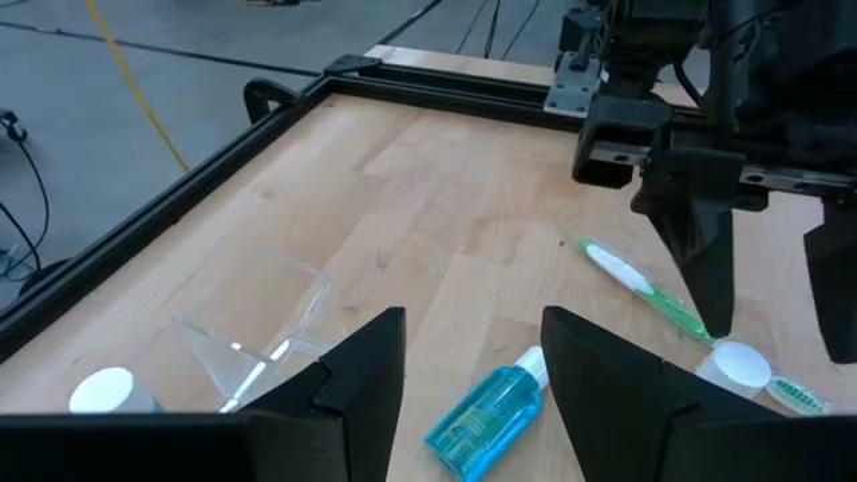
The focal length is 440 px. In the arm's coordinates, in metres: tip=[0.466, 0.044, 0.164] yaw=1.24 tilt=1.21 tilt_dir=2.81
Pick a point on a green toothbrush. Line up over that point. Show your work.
Green toothbrush: at (647, 289)
Going straight down, the gripper lands: below the picture
Error right in the picture ≈ 0.147 m
Error up in the picture ≈ 0.149 m
Picture right, in the arm's axes = (cos(yaw), sin(yaw)) = (cos(1.24), sin(1.24)) = (0.325, 0.946)
Picture up, in the arm's axes = (-sin(yaw), cos(yaw)) = (-0.946, 0.325)
Move = error right · picture right + error up · picture up = 0.147 · (0.325, 0.946) + 0.149 · (-0.946, 0.325) = (-0.093, 0.187) m
New position = tip + move = (0.466, 0.044) + (-0.093, 0.187) = (0.373, 0.231) m
Distance to move = √((-0.093)² + 0.187²) = 0.209 m
Lined up before the move (within 0.02 m)? 0.209 ≥ 0.02, so no
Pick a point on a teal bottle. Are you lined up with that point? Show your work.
Teal bottle: at (485, 411)
Going straight down, the gripper lands: below the picture
Error right in the picture ≈ 0.020 m
Error up in the picture ≈ 0.052 m
Picture right, in the arm's axes = (cos(yaw), sin(yaw)) = (cos(1.24), sin(1.24)) = (0.325, 0.946)
Picture up, in the arm's axes = (-sin(yaw), cos(yaw)) = (-0.946, 0.325)
Move = error right · picture right + error up · picture up = 0.020 · (0.325, 0.946) + 0.052 · (-0.946, 0.325) = (-0.043, 0.036) m
New position = tip + move = (0.466, 0.044) + (-0.043, 0.036) = (0.423, 0.080) m
Distance to move = √((-0.043)² + 0.036²) = 0.056 m
Lined up (within 0.02 m)? 0.056 ≥ 0.02, so no
